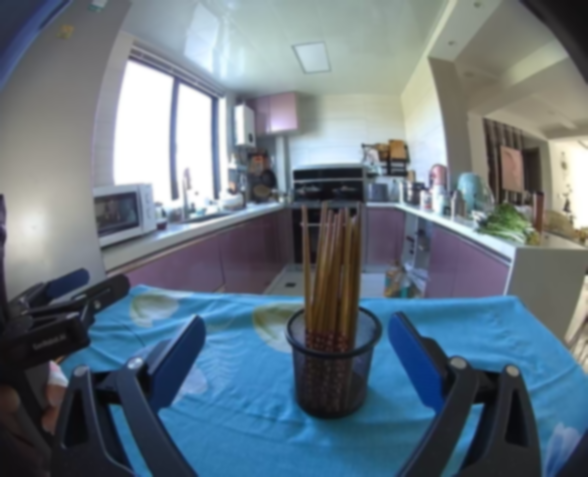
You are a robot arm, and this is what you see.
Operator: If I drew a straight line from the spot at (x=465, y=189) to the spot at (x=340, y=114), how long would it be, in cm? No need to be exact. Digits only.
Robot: 198
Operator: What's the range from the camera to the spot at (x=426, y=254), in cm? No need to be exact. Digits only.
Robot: 150
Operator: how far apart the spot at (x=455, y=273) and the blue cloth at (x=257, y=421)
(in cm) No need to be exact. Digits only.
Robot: 106
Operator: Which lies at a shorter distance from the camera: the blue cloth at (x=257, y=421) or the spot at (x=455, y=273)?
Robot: blue cloth at (x=257, y=421)
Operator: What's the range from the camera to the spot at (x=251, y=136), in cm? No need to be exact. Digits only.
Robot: 243
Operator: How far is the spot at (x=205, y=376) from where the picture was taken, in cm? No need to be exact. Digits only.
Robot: 24
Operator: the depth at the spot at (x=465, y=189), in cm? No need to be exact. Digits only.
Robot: 122
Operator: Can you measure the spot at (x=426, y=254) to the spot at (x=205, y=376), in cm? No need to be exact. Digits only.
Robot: 168
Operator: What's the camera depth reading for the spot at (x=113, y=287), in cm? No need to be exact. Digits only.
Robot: 12
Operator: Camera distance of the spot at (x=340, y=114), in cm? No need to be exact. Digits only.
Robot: 250
